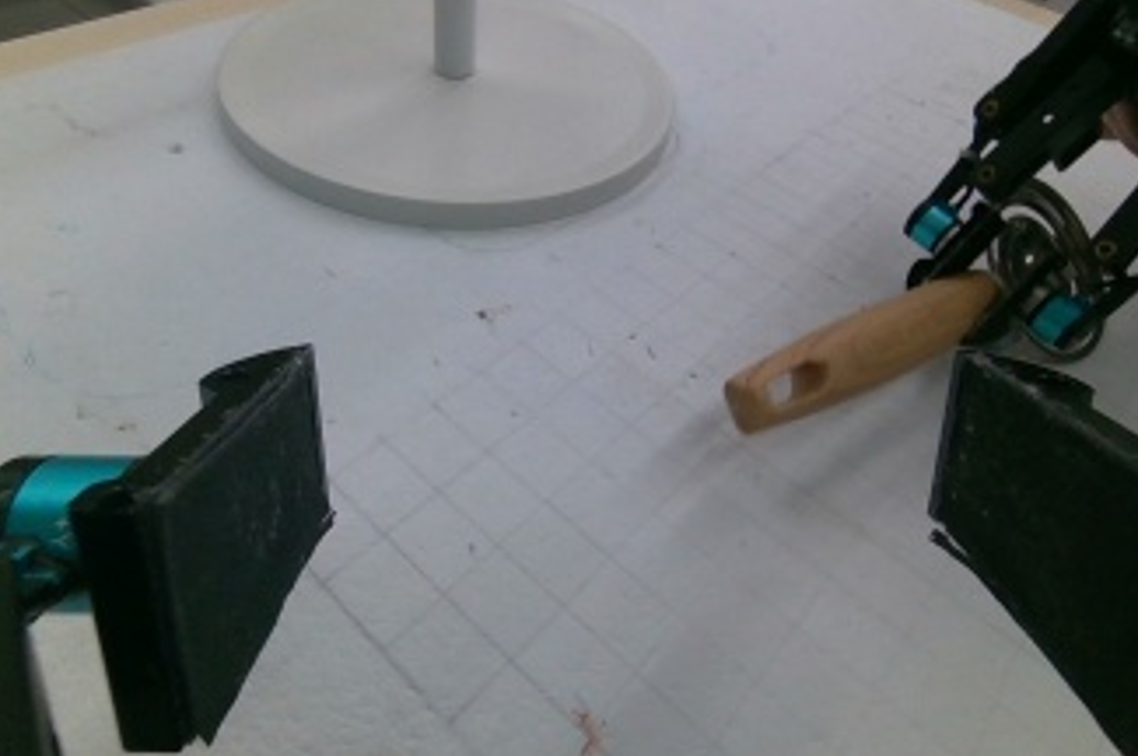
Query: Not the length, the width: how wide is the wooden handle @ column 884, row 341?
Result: About 2.3 cm, judging by the image.
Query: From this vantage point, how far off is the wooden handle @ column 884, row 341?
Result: The depth is 23.7 cm.
